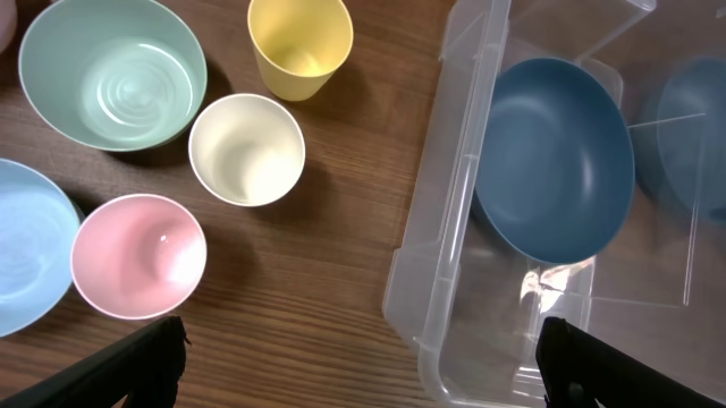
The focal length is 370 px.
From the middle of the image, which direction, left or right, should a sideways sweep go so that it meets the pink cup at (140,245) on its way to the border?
Left
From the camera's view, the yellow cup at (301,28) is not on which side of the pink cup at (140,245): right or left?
Left
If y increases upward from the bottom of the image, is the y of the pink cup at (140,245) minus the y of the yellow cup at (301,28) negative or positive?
Negative
